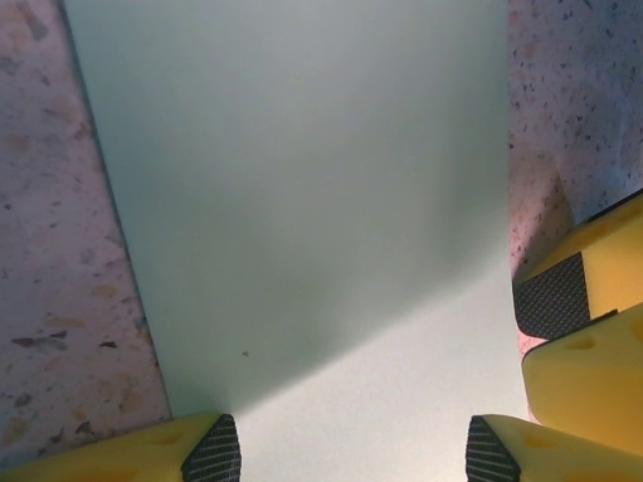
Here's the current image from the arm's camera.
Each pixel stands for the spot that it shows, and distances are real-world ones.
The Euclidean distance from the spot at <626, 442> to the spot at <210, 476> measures 7.2 centimeters.
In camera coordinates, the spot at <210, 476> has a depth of 7.9 centimeters.
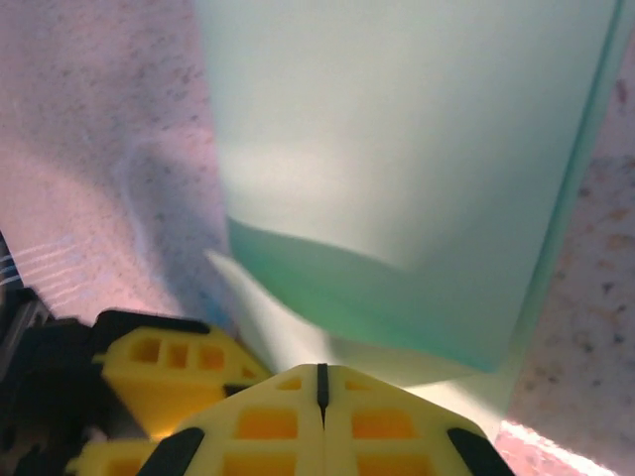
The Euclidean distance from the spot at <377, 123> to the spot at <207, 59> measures 6.0 centimeters.
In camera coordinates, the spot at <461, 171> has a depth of 7.3 centimeters.
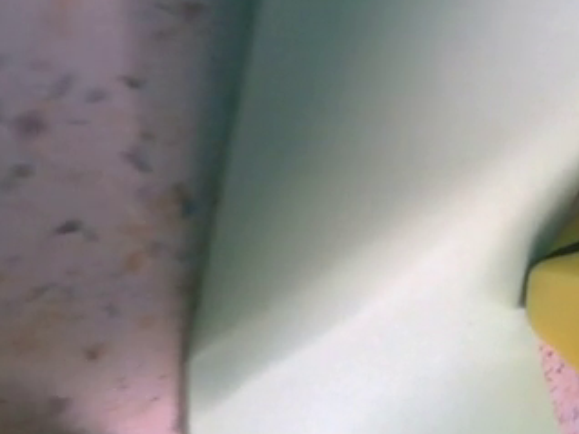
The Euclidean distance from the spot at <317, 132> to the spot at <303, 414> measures 4.8 centimeters.
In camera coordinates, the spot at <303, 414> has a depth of 11.4 centimeters.
